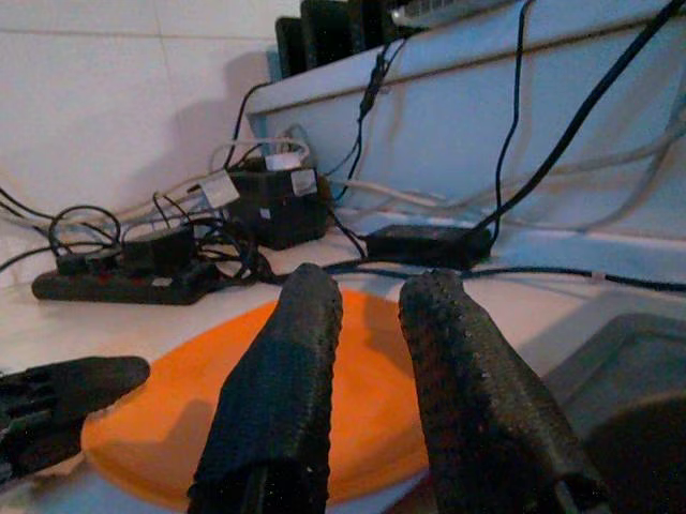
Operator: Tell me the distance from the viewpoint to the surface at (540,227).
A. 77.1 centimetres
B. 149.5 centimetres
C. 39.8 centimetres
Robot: C. 39.8 centimetres
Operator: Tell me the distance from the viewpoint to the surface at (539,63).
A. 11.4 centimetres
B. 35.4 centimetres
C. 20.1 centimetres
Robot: B. 35.4 centimetres
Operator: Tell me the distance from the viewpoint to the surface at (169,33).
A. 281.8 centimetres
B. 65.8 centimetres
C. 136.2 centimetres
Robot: B. 65.8 centimetres
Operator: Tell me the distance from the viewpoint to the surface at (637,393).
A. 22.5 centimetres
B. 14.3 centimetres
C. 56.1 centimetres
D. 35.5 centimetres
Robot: A. 22.5 centimetres
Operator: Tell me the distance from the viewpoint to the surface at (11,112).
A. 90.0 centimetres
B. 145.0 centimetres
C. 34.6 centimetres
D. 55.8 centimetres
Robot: D. 55.8 centimetres
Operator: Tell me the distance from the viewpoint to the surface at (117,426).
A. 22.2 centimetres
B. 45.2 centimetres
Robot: A. 22.2 centimetres
